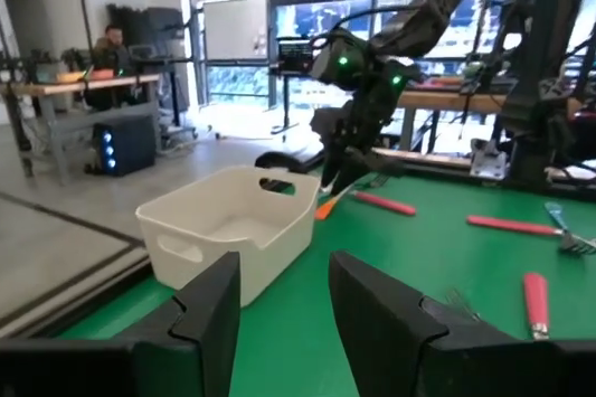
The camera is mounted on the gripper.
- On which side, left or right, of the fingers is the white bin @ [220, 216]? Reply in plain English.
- That's left.
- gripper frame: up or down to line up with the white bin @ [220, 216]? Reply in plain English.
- You'd move down.
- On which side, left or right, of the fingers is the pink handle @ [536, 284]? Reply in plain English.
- That's right.
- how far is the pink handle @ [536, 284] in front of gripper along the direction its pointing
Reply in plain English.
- It's 8.5 inches.
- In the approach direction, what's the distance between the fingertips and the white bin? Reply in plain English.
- About 14.9 inches.
